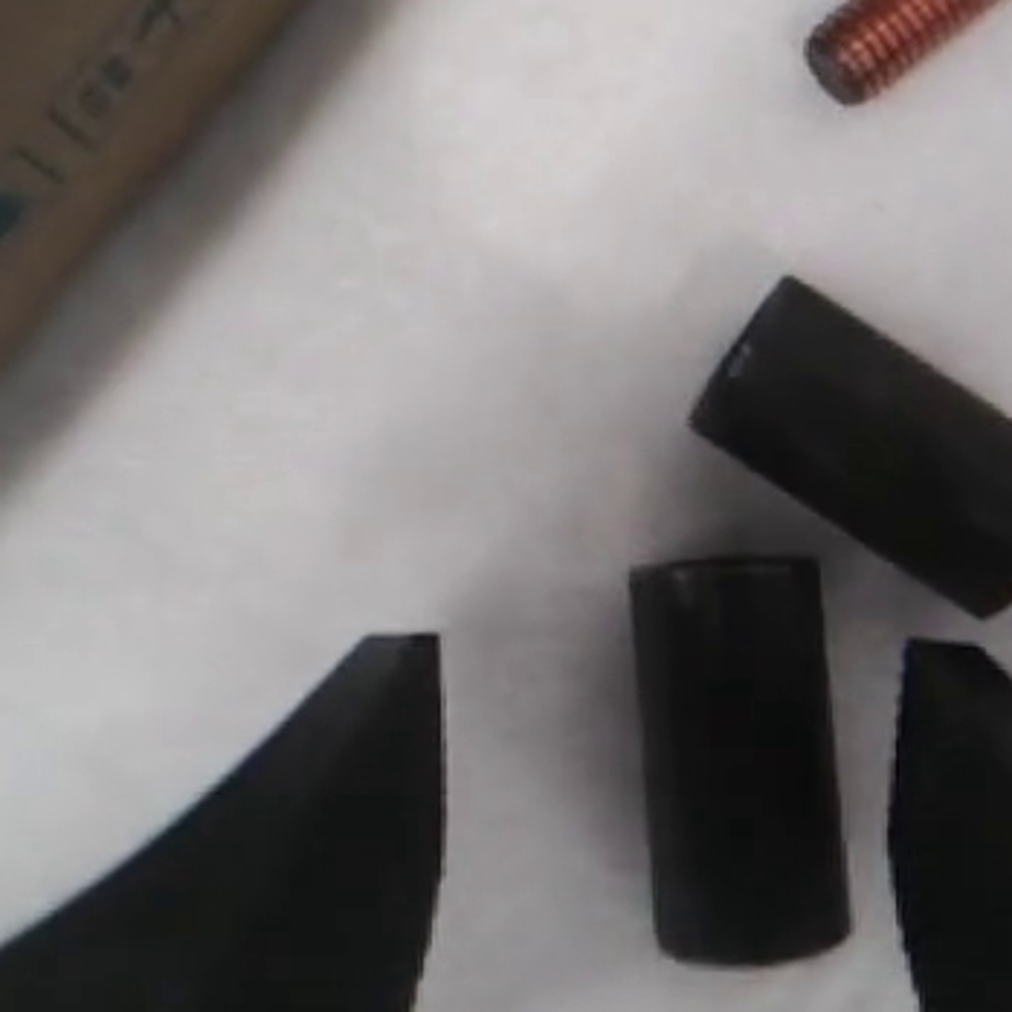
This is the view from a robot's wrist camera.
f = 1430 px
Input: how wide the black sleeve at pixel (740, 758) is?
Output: Around 0.017 m
